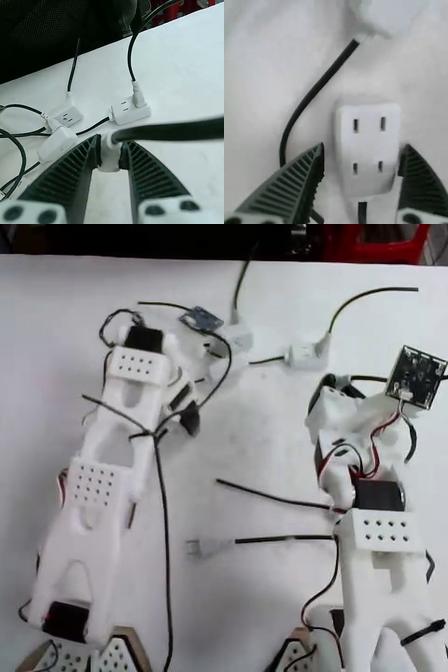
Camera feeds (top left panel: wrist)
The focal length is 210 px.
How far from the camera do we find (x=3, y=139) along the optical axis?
1.157ft

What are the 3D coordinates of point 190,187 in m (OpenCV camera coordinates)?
(0.081, 0.078, 0.222)

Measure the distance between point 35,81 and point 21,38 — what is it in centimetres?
8.4

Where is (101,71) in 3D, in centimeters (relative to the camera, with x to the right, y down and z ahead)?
(-1.8, -6.9, 36.0)

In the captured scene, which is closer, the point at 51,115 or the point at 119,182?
the point at 119,182

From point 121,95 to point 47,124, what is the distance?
0.115 metres

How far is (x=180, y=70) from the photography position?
1.003 ft

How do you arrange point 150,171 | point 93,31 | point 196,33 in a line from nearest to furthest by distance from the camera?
point 150,171 → point 196,33 → point 93,31

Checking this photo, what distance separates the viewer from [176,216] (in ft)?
0.234

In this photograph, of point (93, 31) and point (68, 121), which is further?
point (93, 31)

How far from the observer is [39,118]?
351 millimetres

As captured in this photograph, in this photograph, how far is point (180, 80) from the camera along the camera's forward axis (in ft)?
0.974

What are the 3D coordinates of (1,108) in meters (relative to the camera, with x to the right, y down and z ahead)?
(-0.205, -0.007, 0.394)

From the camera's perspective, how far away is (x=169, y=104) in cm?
28.2

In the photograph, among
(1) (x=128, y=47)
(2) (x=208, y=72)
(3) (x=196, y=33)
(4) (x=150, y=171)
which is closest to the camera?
(4) (x=150, y=171)

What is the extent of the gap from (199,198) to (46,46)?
0.369 m

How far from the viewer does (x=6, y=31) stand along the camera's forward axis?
37.8 centimetres

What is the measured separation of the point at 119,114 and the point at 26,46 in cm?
25.7

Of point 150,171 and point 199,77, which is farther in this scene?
point 199,77

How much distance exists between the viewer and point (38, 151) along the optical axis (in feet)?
0.901

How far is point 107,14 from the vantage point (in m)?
0.461

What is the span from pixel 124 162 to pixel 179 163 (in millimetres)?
138

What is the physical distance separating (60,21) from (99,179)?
294mm
